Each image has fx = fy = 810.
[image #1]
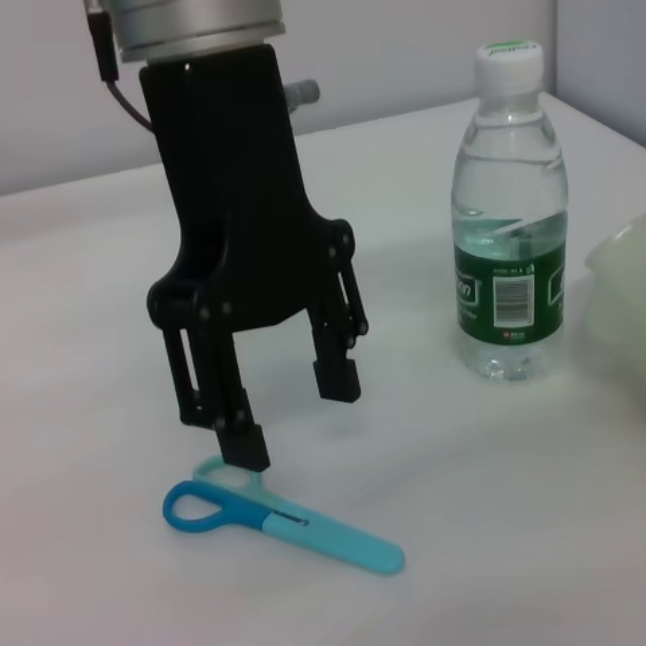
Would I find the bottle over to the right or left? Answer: right
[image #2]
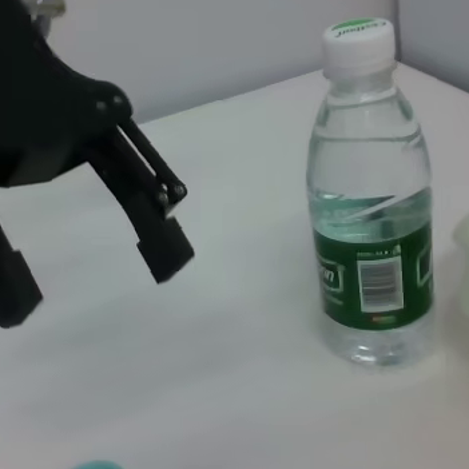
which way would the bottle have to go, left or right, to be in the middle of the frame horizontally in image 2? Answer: left
